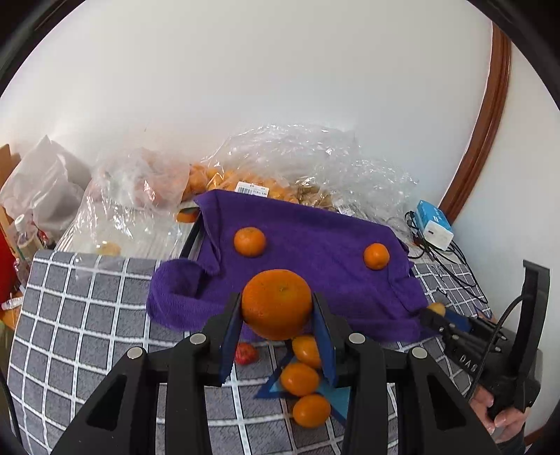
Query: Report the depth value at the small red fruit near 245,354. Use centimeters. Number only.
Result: 17.4
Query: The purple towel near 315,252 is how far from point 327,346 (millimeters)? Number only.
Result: 241
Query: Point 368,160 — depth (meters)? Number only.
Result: 0.402
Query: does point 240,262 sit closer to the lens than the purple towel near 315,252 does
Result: Yes.
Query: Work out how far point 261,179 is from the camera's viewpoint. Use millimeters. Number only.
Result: 375
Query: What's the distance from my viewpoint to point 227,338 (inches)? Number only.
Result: 3.1
